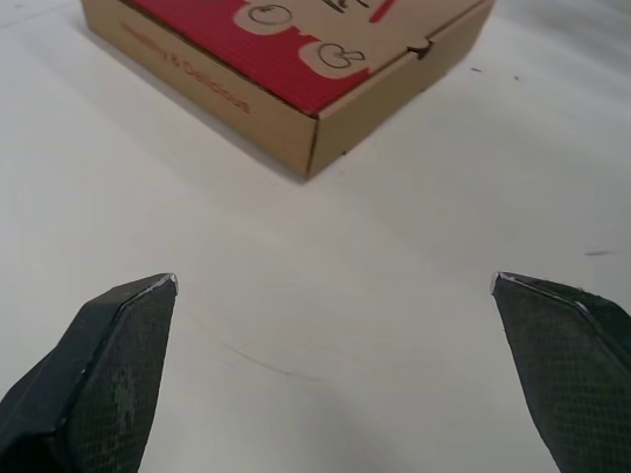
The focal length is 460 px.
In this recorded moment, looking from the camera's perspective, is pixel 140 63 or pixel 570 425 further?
pixel 140 63

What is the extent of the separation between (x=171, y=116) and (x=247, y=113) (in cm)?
4.6

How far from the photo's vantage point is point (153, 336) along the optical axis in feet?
0.276

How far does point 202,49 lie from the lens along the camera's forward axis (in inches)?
8.84

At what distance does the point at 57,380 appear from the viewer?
59mm

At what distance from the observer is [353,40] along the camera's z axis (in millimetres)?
243

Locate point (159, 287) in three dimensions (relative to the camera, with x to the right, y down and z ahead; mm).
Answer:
(-30, 10, 88)

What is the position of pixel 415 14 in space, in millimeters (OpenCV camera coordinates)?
(58, -129, 272)

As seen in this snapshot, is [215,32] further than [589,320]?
Yes

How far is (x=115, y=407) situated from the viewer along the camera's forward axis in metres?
0.065

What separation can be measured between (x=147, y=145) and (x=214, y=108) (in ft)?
0.134

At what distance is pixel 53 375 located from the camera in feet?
0.194

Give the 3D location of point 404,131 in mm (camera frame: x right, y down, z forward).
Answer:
(51, -61, 271)

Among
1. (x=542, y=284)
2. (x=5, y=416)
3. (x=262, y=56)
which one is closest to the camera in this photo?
(x=5, y=416)

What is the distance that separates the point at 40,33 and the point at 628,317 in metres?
0.314

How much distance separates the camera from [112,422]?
0.065 m

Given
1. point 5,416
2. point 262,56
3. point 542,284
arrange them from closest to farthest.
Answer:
point 5,416, point 542,284, point 262,56

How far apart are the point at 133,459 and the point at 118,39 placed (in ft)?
0.847

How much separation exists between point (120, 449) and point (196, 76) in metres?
0.208

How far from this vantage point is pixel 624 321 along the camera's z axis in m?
0.071

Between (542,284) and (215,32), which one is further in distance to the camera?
(215,32)

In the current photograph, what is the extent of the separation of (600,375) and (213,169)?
0.190 metres

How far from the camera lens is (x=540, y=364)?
8.4cm
